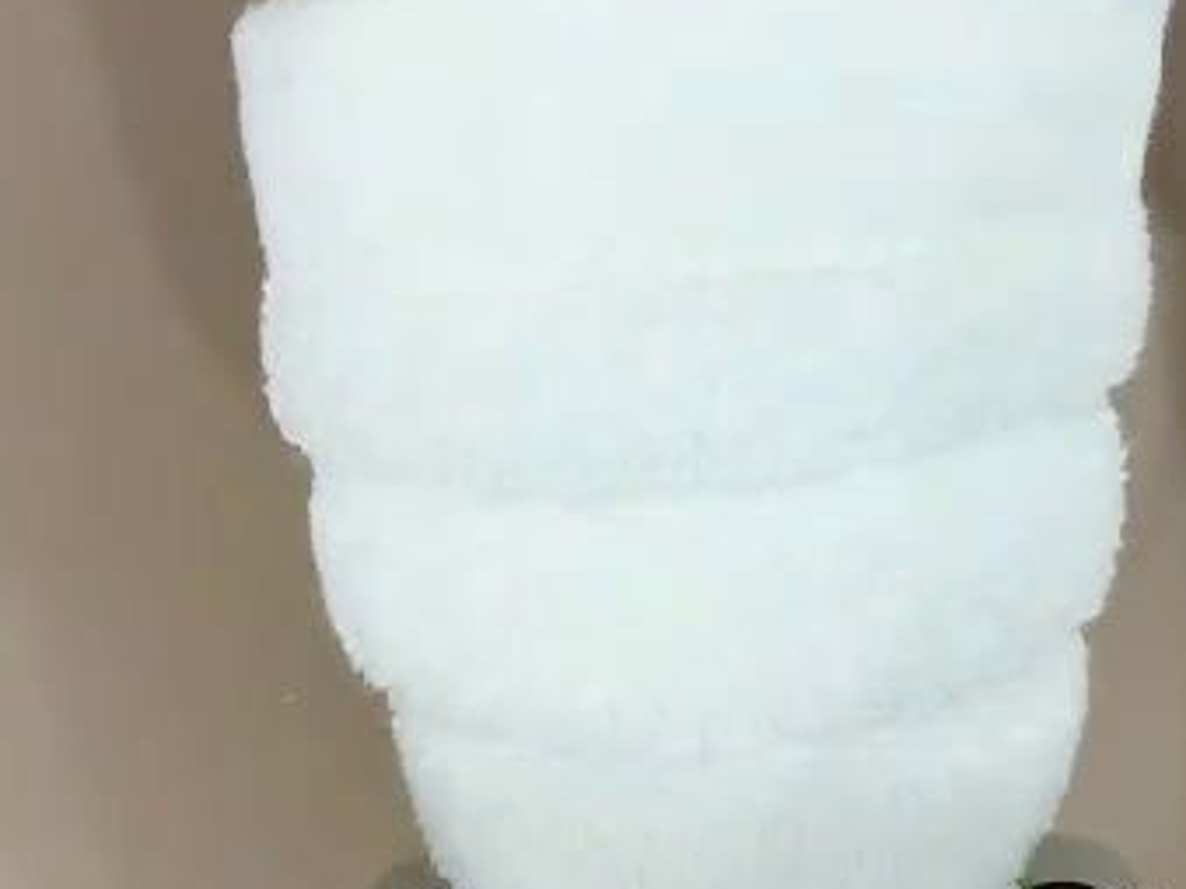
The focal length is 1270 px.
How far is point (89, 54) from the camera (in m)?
0.14
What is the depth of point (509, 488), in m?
0.08
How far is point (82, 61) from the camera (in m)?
0.14
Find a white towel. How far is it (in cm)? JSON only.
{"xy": [711, 512], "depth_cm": 7.8}
